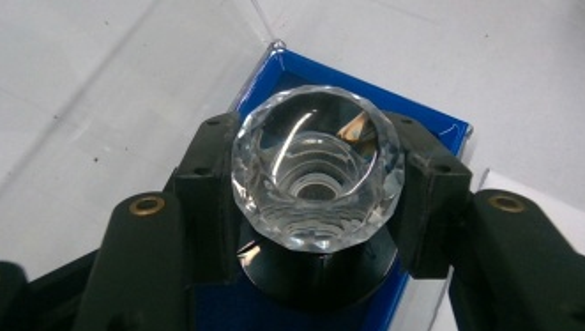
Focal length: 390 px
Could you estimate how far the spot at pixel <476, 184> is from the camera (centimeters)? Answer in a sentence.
From the lens, the spot at pixel <476, 184> is about 15.4 cm away.
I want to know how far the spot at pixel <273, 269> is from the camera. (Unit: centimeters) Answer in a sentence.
From the lens, the spot at pixel <273, 269> is about 11.0 cm away.
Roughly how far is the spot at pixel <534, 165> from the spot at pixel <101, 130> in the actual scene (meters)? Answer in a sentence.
The 3D distance between the spot at pixel <534, 165> and the spot at pixel <101, 130> comes to 0.182 m.
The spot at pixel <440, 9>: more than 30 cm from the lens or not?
Nope.
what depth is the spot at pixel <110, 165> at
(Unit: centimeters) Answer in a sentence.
The distance from the camera to the spot at pixel <110, 165> is 15.9 cm.
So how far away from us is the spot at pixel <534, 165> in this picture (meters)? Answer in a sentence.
The spot at pixel <534, 165> is at a depth of 0.156 m.
